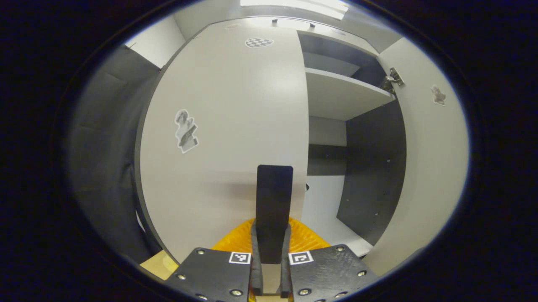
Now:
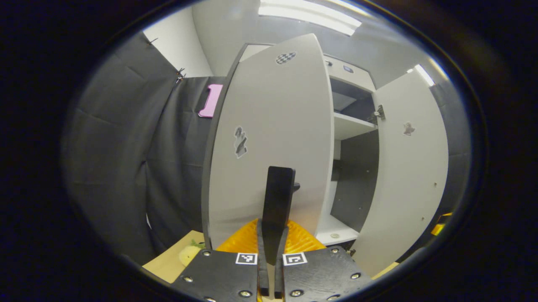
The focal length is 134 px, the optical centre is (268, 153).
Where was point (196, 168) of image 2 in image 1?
hidden
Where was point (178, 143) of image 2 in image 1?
hidden
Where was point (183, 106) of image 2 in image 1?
hidden
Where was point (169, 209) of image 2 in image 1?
hidden
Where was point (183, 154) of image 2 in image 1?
hidden
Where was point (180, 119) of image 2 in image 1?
hidden
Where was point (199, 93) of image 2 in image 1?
hidden
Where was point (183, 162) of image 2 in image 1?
hidden
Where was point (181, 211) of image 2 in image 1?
hidden
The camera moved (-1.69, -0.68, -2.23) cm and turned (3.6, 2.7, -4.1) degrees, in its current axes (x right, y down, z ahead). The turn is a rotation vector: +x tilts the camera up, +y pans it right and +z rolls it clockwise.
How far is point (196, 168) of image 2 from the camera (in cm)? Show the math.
Same point in image 1: hidden, so can't triangulate
Estimated depth: about 67.7 cm
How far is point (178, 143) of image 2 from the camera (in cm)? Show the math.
Same point in image 1: hidden, so can't triangulate
Estimated depth: about 66.5 cm
